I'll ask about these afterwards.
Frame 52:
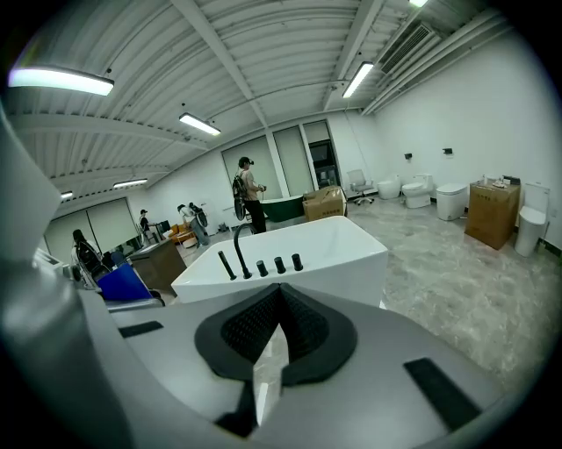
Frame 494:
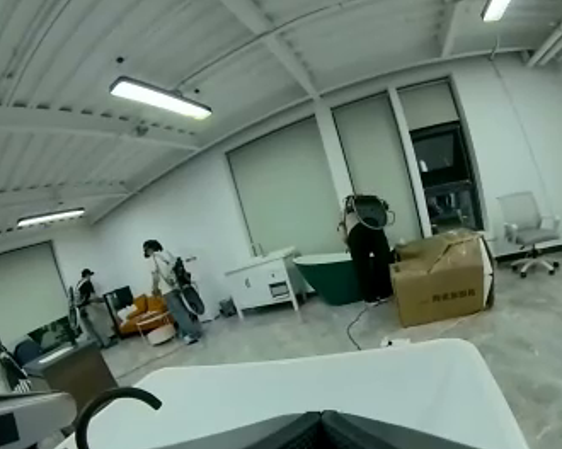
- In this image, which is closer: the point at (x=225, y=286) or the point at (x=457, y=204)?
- the point at (x=457, y=204)
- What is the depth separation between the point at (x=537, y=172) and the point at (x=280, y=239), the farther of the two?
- about 164 centimeters
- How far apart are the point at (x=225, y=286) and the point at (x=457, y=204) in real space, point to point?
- about 374 centimeters
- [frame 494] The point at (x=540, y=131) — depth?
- about 233 centimeters
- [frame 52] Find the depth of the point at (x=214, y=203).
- about 417 centimeters
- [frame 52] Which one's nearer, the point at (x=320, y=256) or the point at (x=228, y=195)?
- the point at (x=320, y=256)
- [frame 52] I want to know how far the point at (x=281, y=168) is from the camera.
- about 375 centimeters
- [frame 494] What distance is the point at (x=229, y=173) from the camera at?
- about 424 centimeters
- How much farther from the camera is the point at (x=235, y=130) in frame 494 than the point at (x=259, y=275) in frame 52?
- 319 centimeters
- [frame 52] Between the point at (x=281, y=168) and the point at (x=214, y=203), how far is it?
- about 248 centimeters
